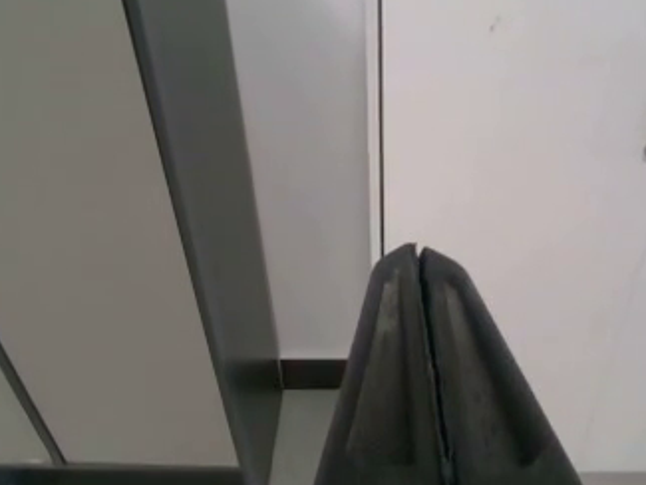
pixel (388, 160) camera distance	63.9 cm
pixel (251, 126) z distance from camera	98.8 cm
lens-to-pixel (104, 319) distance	80.5 cm
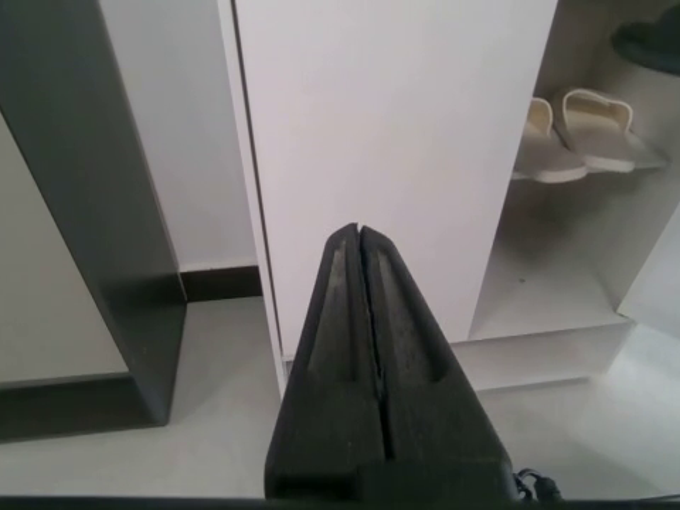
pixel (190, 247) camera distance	90.7 cm
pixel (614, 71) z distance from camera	70.7 cm
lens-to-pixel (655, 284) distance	68.5 cm
